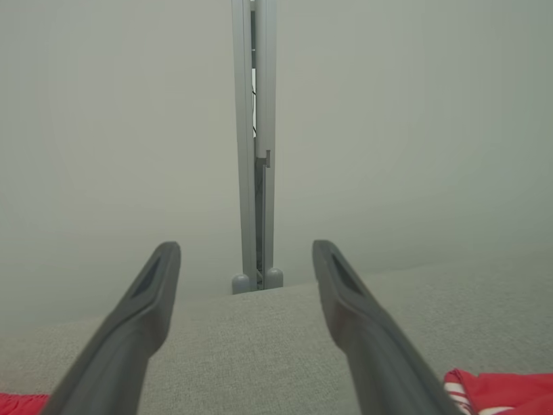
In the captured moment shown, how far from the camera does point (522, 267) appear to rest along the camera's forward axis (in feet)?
1.630

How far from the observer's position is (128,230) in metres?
0.617

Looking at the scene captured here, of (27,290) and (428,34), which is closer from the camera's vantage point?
(27,290)

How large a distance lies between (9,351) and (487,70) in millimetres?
918

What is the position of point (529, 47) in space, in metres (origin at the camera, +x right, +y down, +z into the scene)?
(0.519, -0.328, 0.718)

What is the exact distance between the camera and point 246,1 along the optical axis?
0.563m

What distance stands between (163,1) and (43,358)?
529 millimetres

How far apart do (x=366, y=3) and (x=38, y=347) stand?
2.357 feet

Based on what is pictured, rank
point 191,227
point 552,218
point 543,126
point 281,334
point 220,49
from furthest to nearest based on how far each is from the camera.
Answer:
1. point 552,218
2. point 543,126
3. point 191,227
4. point 220,49
5. point 281,334

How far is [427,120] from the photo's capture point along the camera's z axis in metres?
0.715

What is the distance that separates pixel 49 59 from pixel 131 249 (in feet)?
1.141

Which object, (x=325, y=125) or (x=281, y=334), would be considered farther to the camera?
(x=325, y=125)

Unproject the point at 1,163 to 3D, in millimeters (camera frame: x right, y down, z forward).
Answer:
(-466, -76, 527)

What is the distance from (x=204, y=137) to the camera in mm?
605

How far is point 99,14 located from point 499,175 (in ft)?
2.849

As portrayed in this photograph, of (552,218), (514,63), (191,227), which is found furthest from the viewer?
(552,218)

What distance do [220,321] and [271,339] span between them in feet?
0.221

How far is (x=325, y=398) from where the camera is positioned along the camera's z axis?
25.5 cm

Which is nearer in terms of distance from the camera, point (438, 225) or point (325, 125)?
point (325, 125)

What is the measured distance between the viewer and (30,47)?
0.494 m

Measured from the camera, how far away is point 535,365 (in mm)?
290

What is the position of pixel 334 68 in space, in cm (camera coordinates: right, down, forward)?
(10.7, -25.6, 63.8)

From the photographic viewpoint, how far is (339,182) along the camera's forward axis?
0.712 m
